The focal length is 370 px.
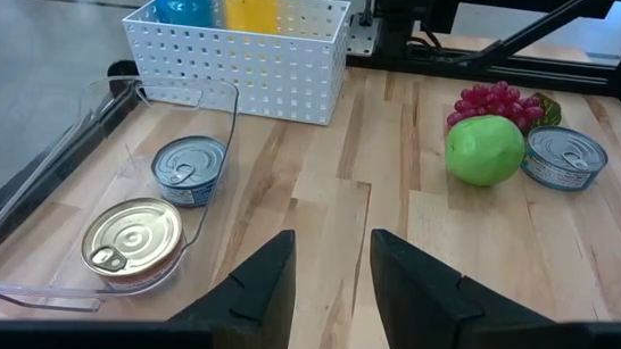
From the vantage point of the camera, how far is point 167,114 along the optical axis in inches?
20.83

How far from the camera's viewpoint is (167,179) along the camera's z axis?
0.387m

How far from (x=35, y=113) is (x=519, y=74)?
235.3cm

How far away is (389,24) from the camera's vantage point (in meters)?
0.595

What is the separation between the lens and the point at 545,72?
2.012 feet

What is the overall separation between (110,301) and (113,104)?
0.308 metres

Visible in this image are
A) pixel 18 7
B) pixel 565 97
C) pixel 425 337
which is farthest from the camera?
pixel 18 7

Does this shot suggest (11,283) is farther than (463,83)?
No

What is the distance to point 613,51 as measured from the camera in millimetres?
679

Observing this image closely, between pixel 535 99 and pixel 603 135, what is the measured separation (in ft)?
0.389

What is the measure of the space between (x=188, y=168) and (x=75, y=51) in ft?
9.121

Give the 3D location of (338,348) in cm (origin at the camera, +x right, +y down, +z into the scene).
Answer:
(2.3, 14.3, 30.0)

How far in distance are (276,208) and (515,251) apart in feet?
0.821

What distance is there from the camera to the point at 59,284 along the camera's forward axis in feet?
1.095

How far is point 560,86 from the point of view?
0.596 meters

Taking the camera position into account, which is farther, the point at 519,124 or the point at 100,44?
the point at 100,44

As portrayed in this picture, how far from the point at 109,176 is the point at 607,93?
2.436 feet

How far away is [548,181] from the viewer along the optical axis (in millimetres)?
436

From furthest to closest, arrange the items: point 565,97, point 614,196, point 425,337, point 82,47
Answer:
point 82,47
point 565,97
point 614,196
point 425,337

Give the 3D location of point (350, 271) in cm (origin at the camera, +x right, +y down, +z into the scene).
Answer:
(3.8, 9.3, 35.3)

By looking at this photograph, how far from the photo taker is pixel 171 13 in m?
0.509

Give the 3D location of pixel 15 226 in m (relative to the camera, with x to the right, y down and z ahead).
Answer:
(-0.312, 0.055, 0.377)

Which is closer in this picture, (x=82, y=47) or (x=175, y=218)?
(x=175, y=218)
